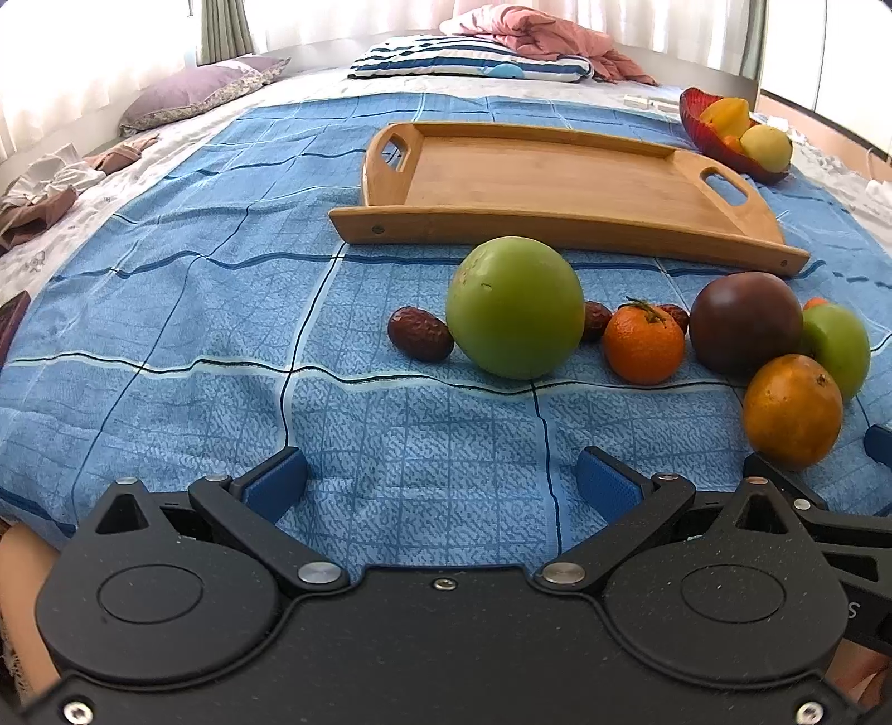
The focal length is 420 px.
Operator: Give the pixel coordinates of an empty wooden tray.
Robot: 558,184
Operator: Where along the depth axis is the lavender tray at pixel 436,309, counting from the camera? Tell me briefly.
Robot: I can't see the lavender tray here.
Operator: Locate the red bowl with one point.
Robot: 703,126
